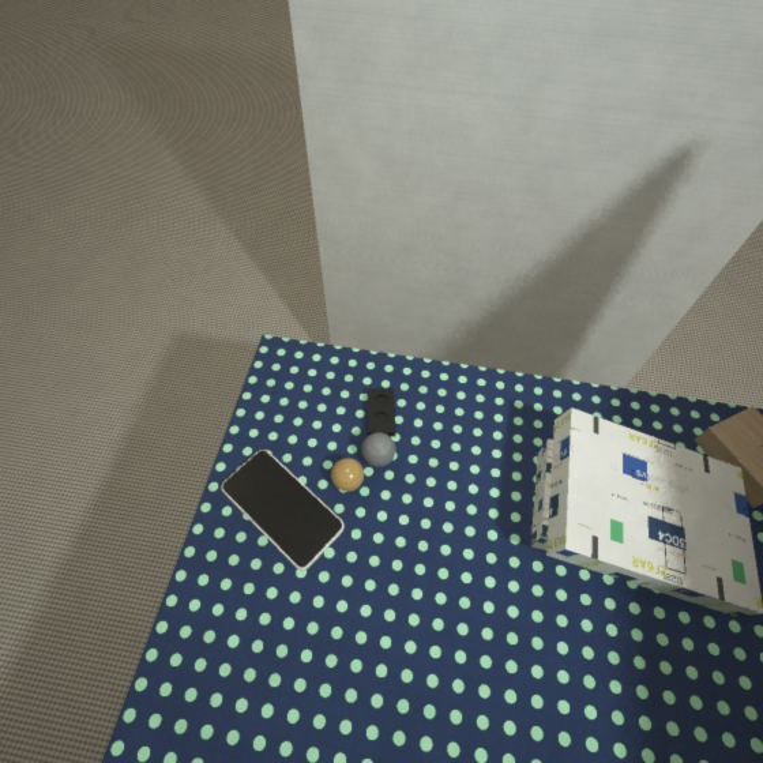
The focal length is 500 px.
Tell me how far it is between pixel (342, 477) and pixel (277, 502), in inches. 3.4
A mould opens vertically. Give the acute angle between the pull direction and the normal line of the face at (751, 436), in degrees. 0
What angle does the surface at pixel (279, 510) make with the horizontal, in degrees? 0
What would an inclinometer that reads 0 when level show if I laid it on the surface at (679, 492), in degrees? 14
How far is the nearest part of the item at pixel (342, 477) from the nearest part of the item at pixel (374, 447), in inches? 0.4
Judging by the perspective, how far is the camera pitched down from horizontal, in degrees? 58
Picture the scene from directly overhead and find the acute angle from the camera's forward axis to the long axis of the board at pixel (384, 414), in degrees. 3
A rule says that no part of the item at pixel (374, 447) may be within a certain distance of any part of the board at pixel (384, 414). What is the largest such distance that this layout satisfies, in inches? 0.3
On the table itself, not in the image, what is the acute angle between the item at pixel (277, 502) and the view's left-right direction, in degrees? 42
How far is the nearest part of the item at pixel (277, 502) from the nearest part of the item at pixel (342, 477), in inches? 1.0
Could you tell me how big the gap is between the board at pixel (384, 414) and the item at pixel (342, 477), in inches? 1.8
